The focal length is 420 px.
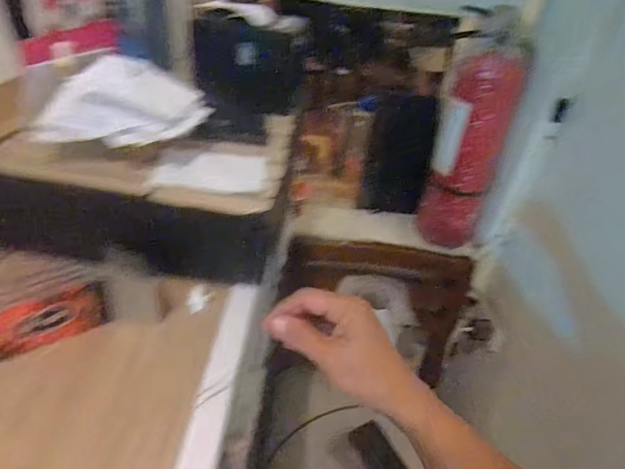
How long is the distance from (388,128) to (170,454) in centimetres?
89.3

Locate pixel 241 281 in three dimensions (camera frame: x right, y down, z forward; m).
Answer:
(-0.084, 0.055, 0.501)

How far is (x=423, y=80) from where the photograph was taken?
0.941 meters

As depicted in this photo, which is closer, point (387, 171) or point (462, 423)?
point (462, 423)

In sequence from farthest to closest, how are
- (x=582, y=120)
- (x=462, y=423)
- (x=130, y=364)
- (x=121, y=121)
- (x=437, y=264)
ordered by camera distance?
(x=437, y=264), (x=582, y=120), (x=121, y=121), (x=130, y=364), (x=462, y=423)

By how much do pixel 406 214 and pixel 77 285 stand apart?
2.731ft

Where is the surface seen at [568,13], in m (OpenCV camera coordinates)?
(0.479, -0.414, 0.784)

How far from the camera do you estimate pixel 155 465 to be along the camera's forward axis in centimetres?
34.2

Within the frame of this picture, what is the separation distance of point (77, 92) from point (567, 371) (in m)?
1.001

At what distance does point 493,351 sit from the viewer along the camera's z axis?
104.8cm

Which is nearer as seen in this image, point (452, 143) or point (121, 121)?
point (121, 121)

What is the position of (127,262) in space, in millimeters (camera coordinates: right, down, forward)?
(-211, 32, 484)

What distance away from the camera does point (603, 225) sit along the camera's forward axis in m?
0.765

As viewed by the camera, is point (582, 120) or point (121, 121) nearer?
point (121, 121)

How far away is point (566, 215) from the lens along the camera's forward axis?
846mm

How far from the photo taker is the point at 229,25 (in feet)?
1.985

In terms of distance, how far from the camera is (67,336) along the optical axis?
1.341 feet

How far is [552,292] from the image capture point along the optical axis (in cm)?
85.4

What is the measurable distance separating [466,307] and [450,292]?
0.052m

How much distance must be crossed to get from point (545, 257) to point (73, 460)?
32.57 inches

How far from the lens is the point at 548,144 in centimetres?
87.9

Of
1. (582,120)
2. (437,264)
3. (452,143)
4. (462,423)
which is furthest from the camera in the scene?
(437,264)

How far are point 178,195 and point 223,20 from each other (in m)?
0.310
